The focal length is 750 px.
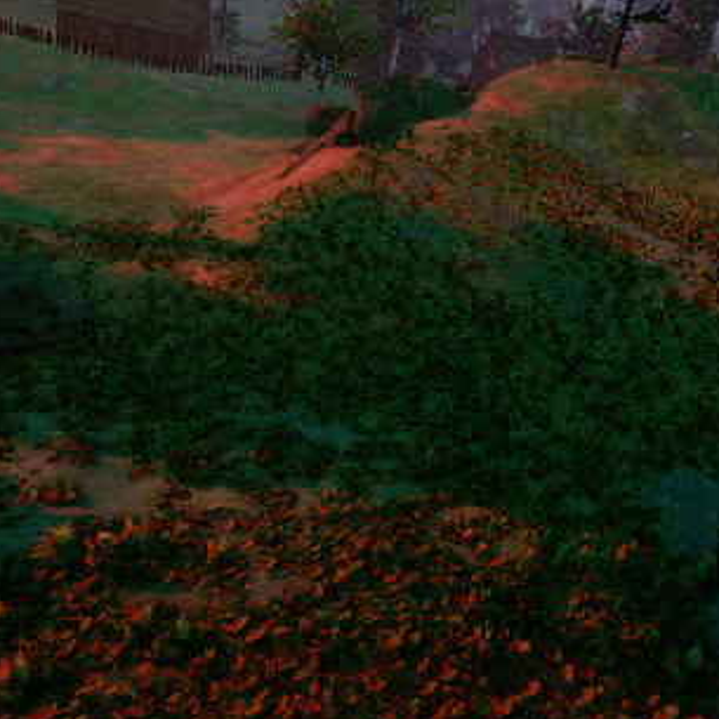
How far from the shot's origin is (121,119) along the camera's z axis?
59.4 m

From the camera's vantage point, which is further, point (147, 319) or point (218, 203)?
point (218, 203)

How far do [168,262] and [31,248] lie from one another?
21.5ft

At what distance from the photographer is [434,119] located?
123 ft

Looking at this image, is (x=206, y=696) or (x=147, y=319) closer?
(x=206, y=696)

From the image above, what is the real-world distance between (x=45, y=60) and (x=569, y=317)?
54736mm

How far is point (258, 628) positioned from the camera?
35.5 feet

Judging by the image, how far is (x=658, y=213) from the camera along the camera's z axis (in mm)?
33604

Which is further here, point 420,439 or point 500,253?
point 500,253

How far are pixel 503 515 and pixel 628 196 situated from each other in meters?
24.5

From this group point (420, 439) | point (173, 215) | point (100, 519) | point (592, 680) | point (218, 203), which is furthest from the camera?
point (218, 203)

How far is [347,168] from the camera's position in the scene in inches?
1354

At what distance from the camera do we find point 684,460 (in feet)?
57.5

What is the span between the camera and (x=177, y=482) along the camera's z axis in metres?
16.9

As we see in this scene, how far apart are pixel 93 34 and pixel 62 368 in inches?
2544

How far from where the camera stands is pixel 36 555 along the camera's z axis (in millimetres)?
12382

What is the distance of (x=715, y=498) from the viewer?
15581 mm

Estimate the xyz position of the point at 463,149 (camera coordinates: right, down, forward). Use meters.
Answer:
(4.84, -9.65, 33.76)

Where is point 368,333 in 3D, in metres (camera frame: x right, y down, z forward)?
(0.49, -0.94, 25.98)

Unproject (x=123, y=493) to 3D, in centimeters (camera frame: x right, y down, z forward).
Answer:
(-438, 255, 1608)

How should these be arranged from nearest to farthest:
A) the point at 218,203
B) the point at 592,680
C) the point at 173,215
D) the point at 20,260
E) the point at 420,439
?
the point at 592,680, the point at 420,439, the point at 20,260, the point at 173,215, the point at 218,203

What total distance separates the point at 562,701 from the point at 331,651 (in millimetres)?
3096

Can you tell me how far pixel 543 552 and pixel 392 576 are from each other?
3129mm
